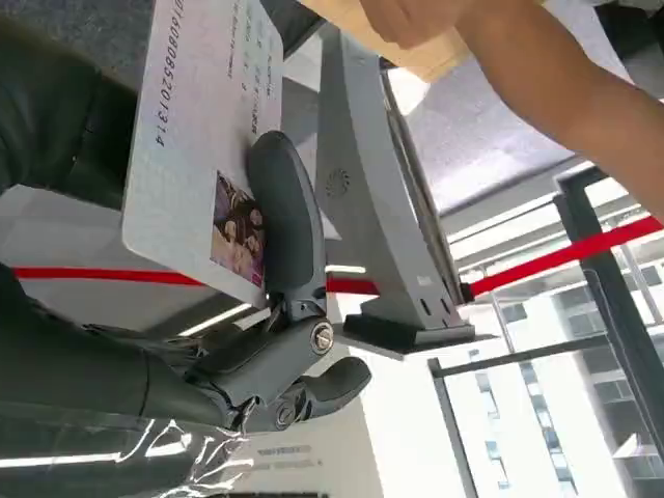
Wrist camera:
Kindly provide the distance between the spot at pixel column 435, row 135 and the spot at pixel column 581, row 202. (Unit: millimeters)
~1724 millimeters
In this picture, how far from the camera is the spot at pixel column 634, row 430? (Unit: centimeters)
~323.5 centimeters
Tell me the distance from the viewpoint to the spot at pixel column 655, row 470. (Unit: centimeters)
~313.2 centimeters
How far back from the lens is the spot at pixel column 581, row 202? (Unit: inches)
~137.1 inches
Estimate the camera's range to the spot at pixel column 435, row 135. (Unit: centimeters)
~239.0 centimeters
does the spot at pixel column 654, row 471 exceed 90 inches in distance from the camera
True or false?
true
